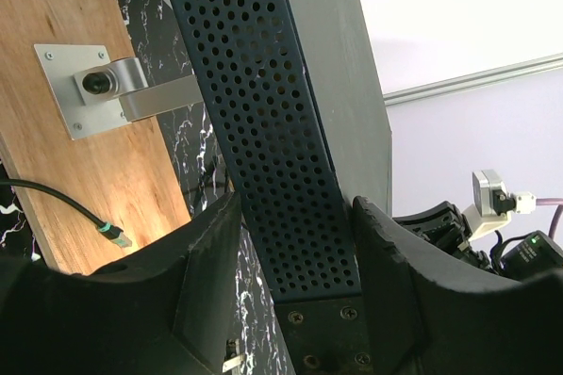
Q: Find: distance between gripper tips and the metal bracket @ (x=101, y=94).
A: Measured at the fingertips, my distance to the metal bracket @ (x=101, y=94) is 13.2 inches.
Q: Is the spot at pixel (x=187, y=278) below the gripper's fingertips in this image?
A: Yes.
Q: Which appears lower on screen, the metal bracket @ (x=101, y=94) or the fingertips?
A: The fingertips are lower in the 2D image.
